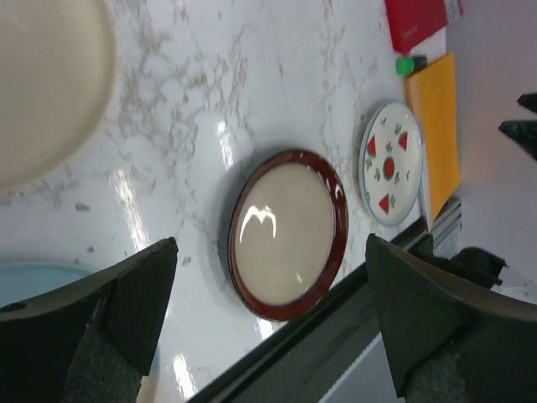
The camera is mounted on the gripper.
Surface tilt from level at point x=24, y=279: 1 deg
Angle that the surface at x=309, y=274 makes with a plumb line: 75 deg
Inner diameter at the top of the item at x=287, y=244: 18.7 cm
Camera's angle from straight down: 43 deg
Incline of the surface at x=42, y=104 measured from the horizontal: 0 deg
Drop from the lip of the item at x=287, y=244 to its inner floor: 1.9 cm
